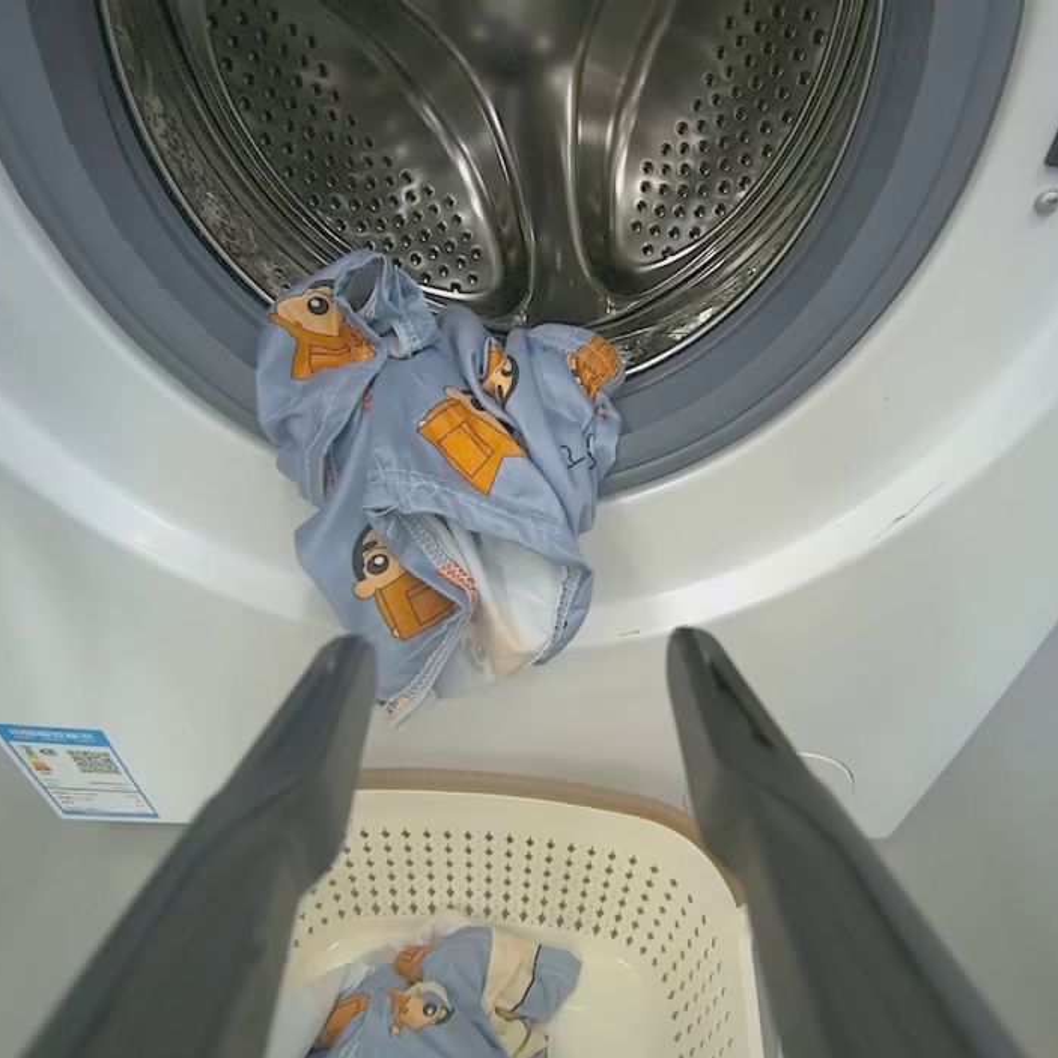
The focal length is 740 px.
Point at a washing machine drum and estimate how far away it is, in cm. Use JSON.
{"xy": [659, 170], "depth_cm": 31.4}
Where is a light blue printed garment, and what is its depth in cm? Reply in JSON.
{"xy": [440, 426], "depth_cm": 29.5}
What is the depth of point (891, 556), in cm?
33.1
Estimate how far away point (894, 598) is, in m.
0.351
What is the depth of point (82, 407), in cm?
29.8
